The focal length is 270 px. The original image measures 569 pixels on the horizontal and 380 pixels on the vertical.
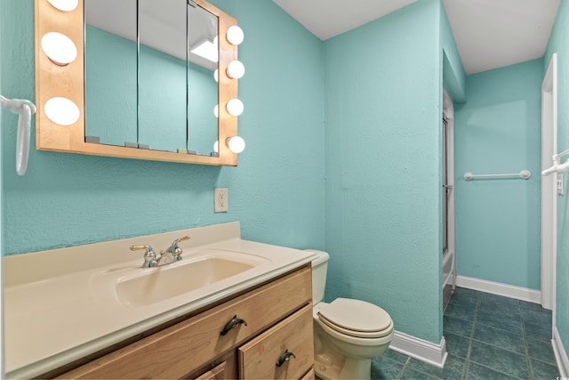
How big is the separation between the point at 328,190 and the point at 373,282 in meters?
0.78

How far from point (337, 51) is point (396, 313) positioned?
2038 millimetres

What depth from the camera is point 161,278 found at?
101 cm

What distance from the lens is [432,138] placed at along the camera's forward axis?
1.71 metres

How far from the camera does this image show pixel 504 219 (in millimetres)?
2783

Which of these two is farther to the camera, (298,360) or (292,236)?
(292,236)

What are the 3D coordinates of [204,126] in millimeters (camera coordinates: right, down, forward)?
(-402, -316, 1332)

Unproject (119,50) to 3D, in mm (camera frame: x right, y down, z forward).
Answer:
(-648, -548, 1046)

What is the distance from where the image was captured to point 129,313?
0.62m

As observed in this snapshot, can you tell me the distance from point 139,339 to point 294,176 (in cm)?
146

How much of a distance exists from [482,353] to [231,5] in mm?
2679

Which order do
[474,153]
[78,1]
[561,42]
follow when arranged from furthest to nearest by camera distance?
[474,153] > [561,42] > [78,1]

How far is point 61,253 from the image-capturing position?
0.90 m

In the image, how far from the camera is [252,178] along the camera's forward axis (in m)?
1.61

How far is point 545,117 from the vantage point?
2434 millimetres

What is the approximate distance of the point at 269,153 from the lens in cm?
173

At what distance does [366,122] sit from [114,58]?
5.26 ft

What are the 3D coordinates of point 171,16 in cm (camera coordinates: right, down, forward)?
(-52, -79, 121)

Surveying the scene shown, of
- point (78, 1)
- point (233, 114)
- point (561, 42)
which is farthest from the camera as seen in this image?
point (561, 42)

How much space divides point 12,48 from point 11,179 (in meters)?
0.40

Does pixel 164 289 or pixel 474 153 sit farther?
pixel 474 153

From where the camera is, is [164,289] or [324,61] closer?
[164,289]

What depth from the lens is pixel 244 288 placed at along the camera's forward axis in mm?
833
